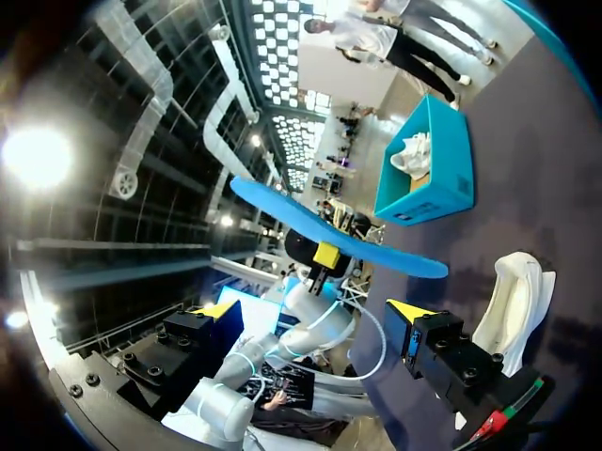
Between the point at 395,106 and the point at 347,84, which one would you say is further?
the point at 347,84

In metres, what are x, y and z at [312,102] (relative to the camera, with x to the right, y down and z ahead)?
(-0.054, -4.501, 5.907)

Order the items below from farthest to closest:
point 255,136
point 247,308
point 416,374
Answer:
point 255,136
point 247,308
point 416,374

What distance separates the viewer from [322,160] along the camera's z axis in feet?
22.784

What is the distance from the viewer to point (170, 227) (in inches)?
180.20

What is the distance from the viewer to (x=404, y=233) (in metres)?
0.700

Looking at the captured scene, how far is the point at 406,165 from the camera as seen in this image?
1.943 ft

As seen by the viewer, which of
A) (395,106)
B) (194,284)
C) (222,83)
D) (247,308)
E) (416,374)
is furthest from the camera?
(194,284)

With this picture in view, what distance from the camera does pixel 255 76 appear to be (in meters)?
4.981

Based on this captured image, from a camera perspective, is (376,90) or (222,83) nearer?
(222,83)

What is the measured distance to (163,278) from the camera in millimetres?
4337

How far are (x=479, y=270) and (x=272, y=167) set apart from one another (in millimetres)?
7873

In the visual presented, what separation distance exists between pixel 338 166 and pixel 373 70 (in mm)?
3603

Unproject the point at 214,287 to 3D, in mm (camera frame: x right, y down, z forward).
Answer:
(-3783, 2133, 6667)

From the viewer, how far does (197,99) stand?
11.489ft

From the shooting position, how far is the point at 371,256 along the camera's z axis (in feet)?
0.619

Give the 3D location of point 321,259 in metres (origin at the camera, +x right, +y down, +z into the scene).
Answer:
(0.008, 0.033, 0.226)

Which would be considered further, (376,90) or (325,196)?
(325,196)

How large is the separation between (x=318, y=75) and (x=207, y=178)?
4658 millimetres

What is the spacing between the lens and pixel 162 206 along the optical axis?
4.026 metres

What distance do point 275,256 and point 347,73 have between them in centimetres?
668.0

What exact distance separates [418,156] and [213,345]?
646mm

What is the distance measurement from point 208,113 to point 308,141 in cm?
400.2
